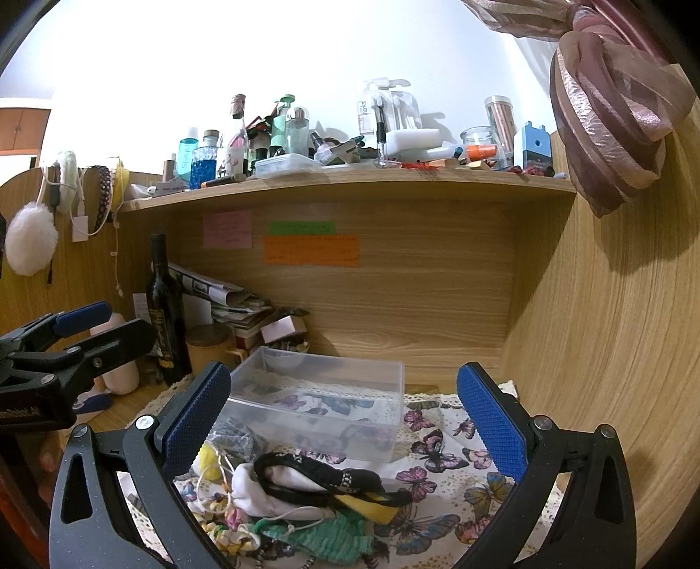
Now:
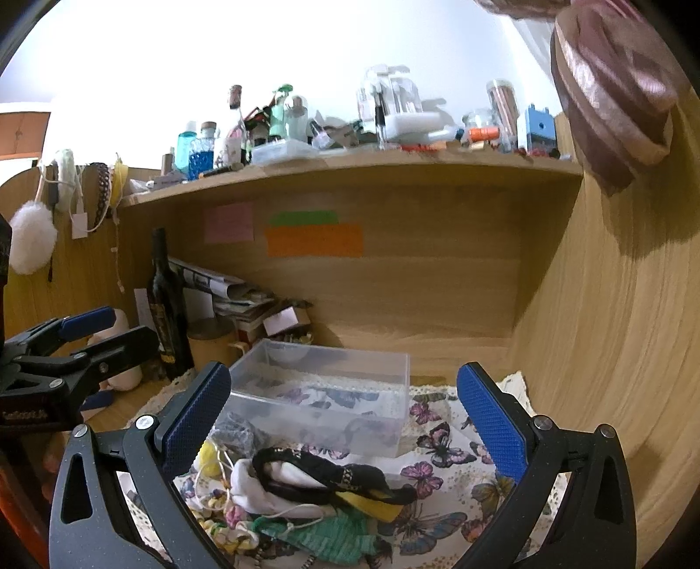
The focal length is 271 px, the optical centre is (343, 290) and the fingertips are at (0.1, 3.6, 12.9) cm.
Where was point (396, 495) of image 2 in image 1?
[391, 498]
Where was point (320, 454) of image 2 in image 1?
[318, 459]
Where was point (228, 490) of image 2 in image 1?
[229, 494]
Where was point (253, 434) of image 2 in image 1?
[252, 439]
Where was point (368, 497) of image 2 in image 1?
[365, 500]
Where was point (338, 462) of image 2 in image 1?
[336, 466]
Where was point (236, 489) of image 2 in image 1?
[237, 492]
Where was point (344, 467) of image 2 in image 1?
[343, 471]
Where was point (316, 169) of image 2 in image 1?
[318, 183]
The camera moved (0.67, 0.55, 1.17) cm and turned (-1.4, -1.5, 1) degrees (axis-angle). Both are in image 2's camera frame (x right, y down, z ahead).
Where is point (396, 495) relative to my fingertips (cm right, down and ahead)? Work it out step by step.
Match in image 1: (391, 498)
Lens distortion: too large to triangulate
Depth ≈ 19.0 cm
Right of the camera ≈ 4.8 cm
Down from the camera ≈ 18.5 cm
Offset = (right, down, depth) − fingertips = (4.8, 18.5, 19.0) − (0.1, 3.6, 12.9) = (4.7, 14.9, 6.1) cm
If I closed now, would that point be between the fingertips? no
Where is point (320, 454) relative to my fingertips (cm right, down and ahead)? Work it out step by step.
Match in image 1: (318, 459)
Lens distortion: too large to triangulate
Depth ≈ 29.8 cm
Right of the camera ≈ -3.0 cm
Down from the camera ≈ 20.9 cm
Offset = (right, down, depth) − fingertips = (-3.0, 20.9, 29.8) − (0.1, 3.6, 12.9) = (-3.1, 17.3, 16.9) cm
If I closed now, would that point be between the fingertips? no
